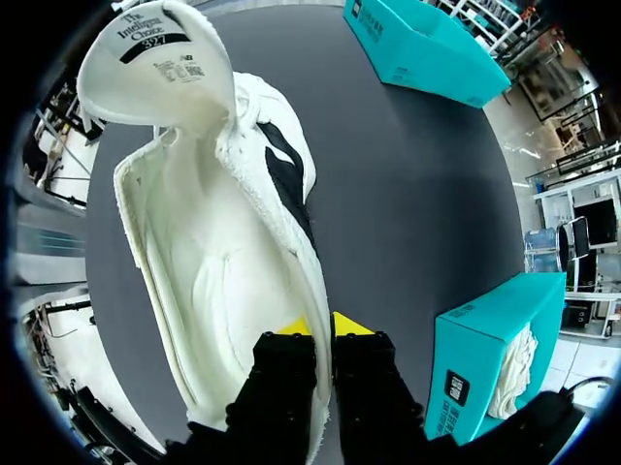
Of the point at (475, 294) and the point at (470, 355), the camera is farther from the point at (475, 294).
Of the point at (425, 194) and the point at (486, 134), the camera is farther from the point at (486, 134).
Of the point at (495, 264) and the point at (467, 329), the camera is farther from the point at (495, 264).
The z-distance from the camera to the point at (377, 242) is 26.5 cm.
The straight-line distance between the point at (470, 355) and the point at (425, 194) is 24.5 cm.
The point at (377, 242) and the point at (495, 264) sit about 27.1 cm from each other.
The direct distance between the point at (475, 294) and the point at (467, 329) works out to 12.4 cm.
